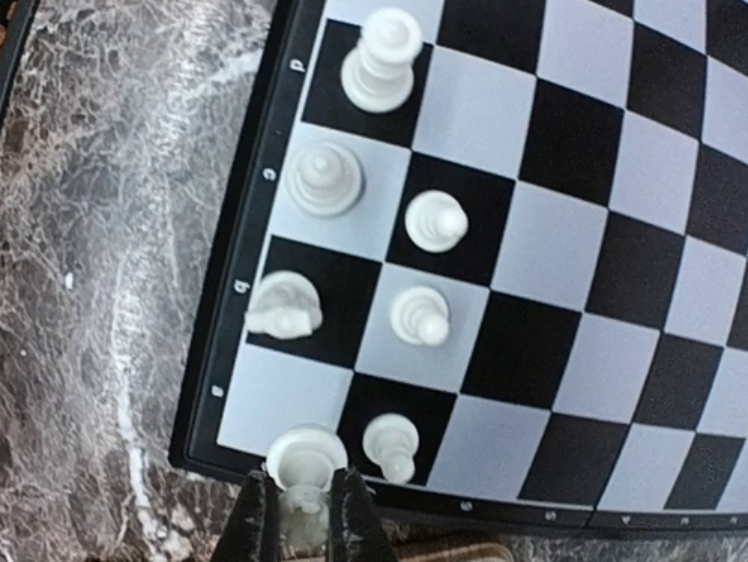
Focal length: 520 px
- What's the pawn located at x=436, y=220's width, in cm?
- 1.6 cm wide.
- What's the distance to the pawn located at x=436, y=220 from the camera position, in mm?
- Depth: 130 mm.
